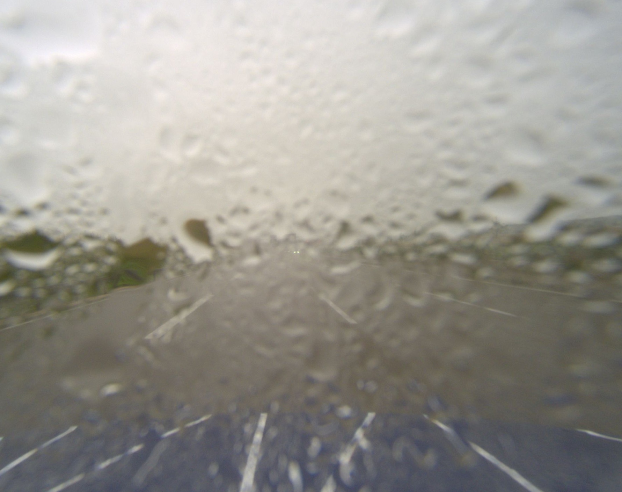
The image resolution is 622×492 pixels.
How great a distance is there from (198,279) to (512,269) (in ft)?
52.1

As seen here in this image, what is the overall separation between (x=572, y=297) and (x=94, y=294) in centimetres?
1967

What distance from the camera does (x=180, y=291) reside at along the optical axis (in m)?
13.0

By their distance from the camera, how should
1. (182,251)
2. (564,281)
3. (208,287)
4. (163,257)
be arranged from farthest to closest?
1. (182,251)
2. (163,257)
3. (208,287)
4. (564,281)

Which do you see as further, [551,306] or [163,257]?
[163,257]

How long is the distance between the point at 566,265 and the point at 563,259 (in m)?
0.25

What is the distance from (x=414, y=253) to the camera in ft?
79.2

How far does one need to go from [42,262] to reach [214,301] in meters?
11.7

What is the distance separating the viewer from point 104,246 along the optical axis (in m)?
23.8

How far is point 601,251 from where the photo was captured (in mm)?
12013

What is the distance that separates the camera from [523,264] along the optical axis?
14245 millimetres

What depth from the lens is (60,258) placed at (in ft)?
53.4

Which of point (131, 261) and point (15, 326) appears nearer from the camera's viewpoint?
point (15, 326)

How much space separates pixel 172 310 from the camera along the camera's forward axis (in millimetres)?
8908

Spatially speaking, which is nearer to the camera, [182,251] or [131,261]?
[131,261]

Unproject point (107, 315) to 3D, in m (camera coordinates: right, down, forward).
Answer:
(-5.85, 1.96, 8.24)

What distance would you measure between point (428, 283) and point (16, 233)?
21.9 m

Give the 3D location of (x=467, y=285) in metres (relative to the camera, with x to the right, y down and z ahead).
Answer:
(6.15, 1.63, 13.96)

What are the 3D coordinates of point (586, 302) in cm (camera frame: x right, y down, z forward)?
(747, 158, 1004)

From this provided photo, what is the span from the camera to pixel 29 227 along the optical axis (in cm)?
1704

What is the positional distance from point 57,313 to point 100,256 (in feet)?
46.5

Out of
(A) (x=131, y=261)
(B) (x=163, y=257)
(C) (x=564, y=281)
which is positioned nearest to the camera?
(C) (x=564, y=281)

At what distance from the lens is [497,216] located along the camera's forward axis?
181ft
